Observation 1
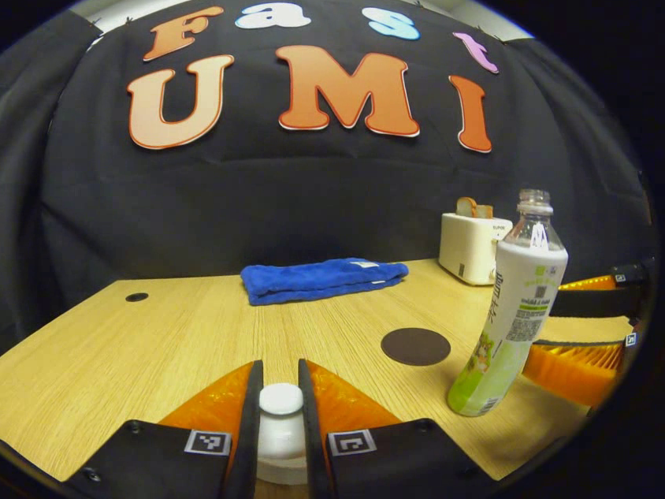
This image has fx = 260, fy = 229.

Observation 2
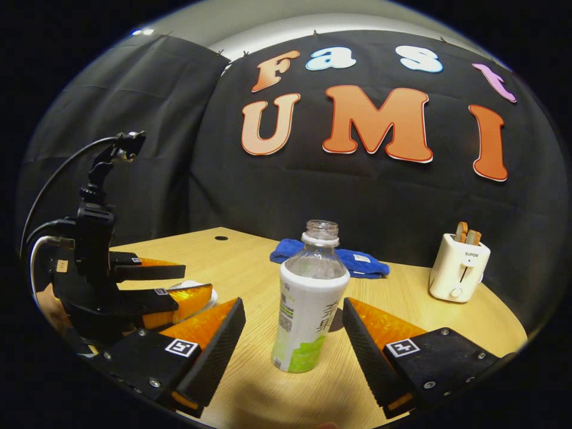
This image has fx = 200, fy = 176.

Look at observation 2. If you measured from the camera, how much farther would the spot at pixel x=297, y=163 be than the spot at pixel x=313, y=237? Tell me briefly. I'd say 47.8 centimetres.
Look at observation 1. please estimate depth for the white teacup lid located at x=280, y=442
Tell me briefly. Roughly 7.4 centimetres.
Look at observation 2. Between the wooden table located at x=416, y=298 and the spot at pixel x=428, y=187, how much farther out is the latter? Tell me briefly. by 10.4 centimetres
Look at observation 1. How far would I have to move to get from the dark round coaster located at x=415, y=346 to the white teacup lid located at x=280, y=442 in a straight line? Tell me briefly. roughly 29.5 centimetres
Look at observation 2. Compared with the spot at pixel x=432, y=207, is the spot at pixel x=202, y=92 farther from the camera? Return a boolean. true
